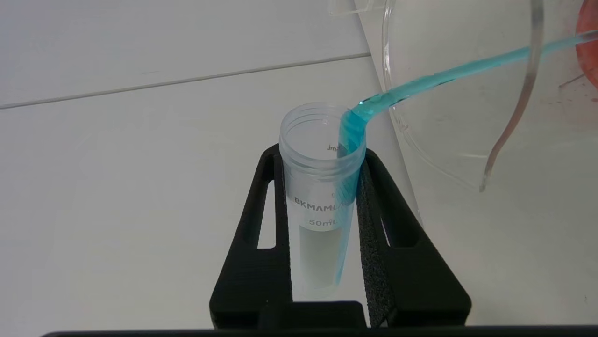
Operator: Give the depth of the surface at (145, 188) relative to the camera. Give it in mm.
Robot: approx. 343 millimeters
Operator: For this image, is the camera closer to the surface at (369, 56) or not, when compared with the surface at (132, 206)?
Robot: no
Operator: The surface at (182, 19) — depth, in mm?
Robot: approx. 398 millimeters
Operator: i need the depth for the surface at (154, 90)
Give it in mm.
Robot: approx. 372 millimeters
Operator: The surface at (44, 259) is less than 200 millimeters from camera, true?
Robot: no
